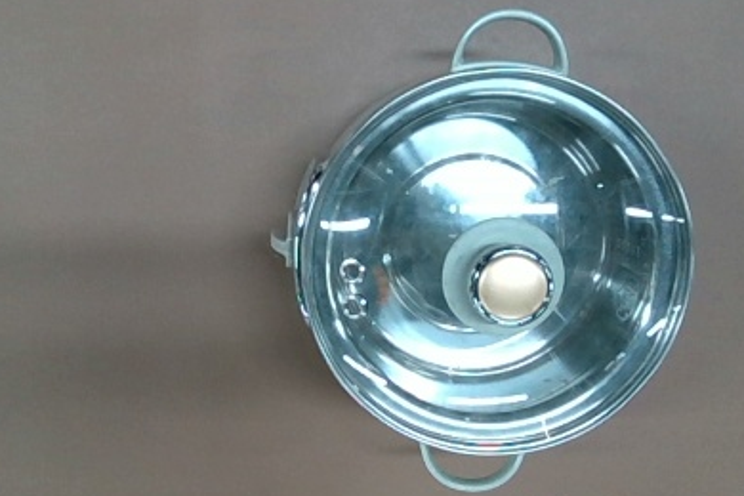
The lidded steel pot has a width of 0.250 metres.
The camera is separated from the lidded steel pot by 0.402 metres.
